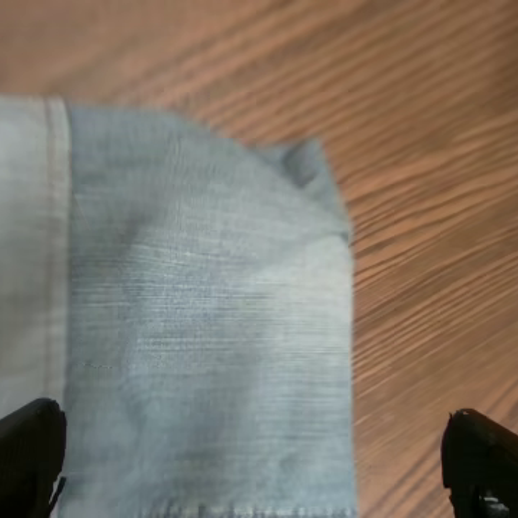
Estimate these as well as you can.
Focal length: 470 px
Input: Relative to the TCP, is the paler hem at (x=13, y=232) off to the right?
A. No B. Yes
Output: A
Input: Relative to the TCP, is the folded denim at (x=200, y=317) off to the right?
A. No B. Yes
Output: A
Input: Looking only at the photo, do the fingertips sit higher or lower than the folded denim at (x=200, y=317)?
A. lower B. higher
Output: A
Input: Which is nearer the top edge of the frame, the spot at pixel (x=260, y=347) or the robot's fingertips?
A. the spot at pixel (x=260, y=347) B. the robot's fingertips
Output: A
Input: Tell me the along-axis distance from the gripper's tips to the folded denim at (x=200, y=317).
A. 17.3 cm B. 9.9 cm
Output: B
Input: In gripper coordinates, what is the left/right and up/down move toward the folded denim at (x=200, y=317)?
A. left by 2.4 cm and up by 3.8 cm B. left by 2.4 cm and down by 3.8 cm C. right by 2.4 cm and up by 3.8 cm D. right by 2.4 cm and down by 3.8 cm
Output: B
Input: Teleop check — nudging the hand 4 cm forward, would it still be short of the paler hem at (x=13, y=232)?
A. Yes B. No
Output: A
